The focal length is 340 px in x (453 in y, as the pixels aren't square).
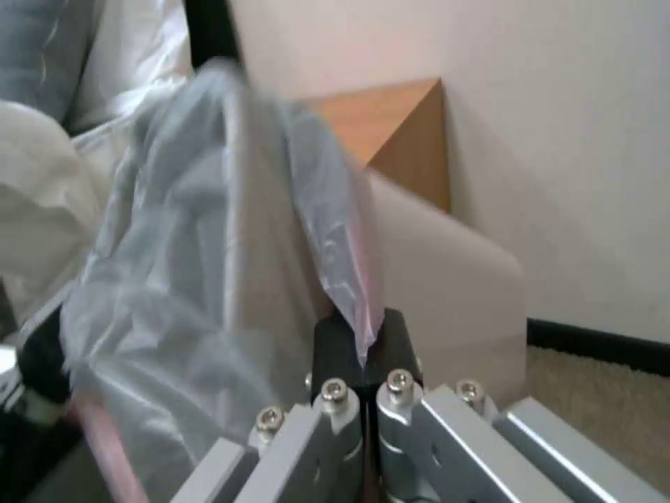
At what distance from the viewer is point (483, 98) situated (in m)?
0.582

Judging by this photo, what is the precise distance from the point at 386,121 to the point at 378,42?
0.673ft

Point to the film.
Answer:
(209, 265)

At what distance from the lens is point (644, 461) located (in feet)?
1.804

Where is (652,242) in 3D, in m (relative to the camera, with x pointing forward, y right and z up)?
(0.540, 0.509, 0.016)

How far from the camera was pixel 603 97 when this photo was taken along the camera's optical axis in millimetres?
494

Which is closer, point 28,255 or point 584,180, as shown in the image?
point 28,255

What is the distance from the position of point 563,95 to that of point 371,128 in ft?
0.998

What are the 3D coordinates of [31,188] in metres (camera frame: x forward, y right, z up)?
(0.420, -0.379, 0.063)

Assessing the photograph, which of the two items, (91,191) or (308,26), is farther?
(308,26)

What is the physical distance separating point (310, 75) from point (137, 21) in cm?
35.0

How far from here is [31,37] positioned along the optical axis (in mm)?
570

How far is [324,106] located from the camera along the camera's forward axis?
27.00 inches

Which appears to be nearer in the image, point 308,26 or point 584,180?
point 584,180

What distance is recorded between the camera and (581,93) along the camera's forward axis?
50.6 cm

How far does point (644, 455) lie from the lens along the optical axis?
1.818ft

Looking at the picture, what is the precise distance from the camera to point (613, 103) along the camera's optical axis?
491 millimetres

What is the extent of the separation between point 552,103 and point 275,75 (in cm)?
56.9
